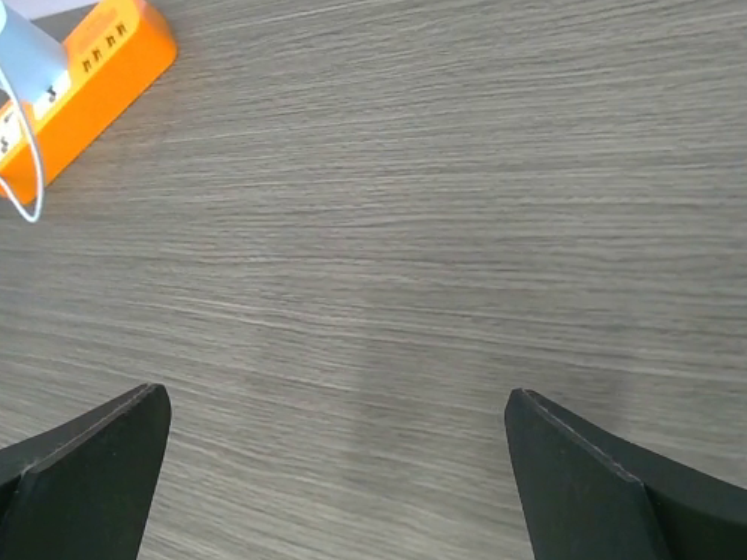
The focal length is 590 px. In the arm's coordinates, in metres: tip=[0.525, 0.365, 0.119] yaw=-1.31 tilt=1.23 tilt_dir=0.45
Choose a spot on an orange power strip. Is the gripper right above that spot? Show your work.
Orange power strip: at (122, 47)
Going straight down, the gripper lands at: (453, 446)
Error right in the image ≈ -0.172 m
Error up in the image ≈ 0.234 m
Image right, in the arm's axes = (cos(yaw), sin(yaw)) = (cos(-1.31), sin(-1.31)) = (0.258, -0.966)
Image up, in the arm's axes = (-sin(yaw), cos(yaw)) = (0.966, 0.258)
Move = error right × image right + error up × image up = -0.172 × (0.258, -0.966) + 0.234 × (0.966, 0.258) = (0.182, 0.227) m
Goal = tip + move = (0.525, 0.365) + (0.182, 0.227) = (0.707, 0.592) m
Length of the move = √(0.182² + 0.227²) = 0.291 m
Lined up (within 0.02 m)? 0.291 ≥ 0.02, so no
